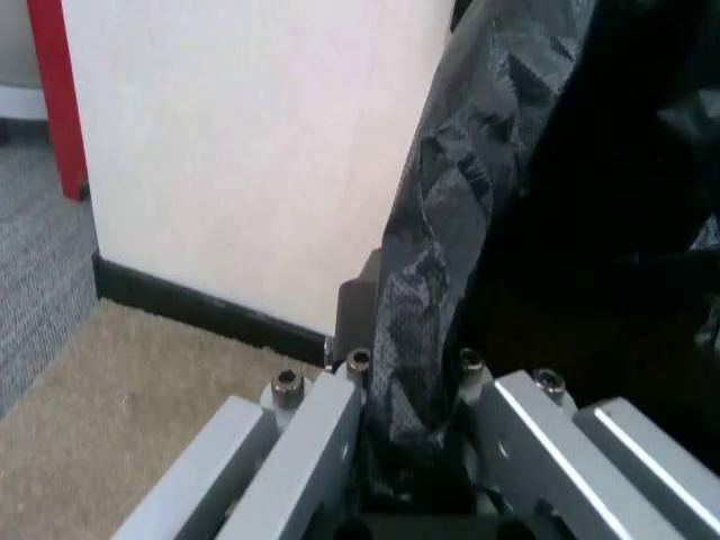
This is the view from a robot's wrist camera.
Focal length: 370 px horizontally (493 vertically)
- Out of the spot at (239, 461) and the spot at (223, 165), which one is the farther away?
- It would be the spot at (223, 165).
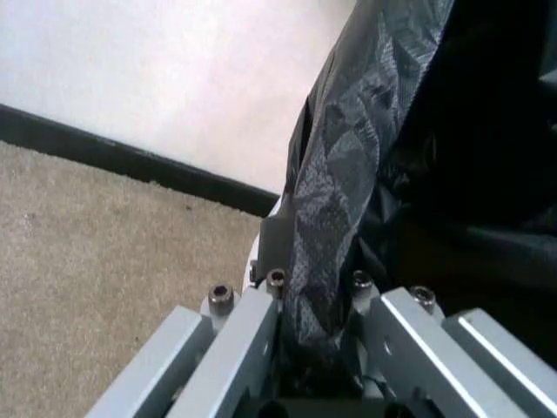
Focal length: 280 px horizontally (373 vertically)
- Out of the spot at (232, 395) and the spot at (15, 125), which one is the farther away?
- It would be the spot at (15, 125).
